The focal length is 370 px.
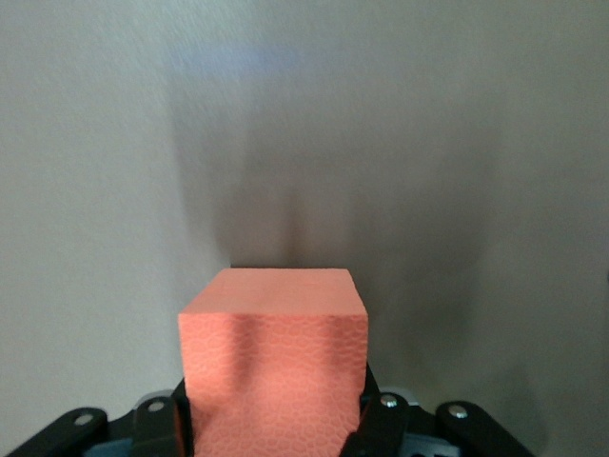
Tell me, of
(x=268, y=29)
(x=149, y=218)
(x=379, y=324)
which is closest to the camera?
(x=268, y=29)

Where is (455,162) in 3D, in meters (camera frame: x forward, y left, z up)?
(0.172, -0.070, 0.032)

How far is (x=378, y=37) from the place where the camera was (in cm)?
15.4

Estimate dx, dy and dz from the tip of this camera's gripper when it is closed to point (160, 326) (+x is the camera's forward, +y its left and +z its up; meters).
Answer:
(0.025, 0.065, 0.010)

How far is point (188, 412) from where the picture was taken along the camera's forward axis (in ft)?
0.392

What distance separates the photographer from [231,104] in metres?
0.158

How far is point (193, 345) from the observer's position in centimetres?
11.2

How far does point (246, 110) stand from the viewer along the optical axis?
0.159 m

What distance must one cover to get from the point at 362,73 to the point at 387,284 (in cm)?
10.2

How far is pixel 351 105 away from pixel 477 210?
81 millimetres

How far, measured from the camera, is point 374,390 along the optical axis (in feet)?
0.397

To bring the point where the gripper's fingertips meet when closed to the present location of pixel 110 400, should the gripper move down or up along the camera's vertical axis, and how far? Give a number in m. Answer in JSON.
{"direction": "down", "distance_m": 0.034}

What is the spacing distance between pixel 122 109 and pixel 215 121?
0.039 m

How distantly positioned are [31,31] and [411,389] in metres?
0.250

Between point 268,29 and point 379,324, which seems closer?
point 268,29

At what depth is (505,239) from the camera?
18.6 centimetres

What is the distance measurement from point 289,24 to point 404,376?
0.188 metres

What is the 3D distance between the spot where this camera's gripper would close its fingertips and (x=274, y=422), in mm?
48

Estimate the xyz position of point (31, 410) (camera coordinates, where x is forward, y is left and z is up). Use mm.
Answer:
(200, 150, -99)

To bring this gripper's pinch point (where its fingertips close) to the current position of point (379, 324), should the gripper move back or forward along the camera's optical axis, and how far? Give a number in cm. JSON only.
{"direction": "forward", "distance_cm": 3.3}

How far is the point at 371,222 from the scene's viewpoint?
7.03 inches

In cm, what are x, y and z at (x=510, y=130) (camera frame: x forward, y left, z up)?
(16.9, -9.4, 4.6)

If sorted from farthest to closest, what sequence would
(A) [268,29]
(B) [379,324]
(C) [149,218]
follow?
(B) [379,324] > (C) [149,218] > (A) [268,29]

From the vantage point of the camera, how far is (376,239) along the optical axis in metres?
0.181

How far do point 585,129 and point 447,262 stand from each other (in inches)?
3.48

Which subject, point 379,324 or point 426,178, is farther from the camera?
point 379,324
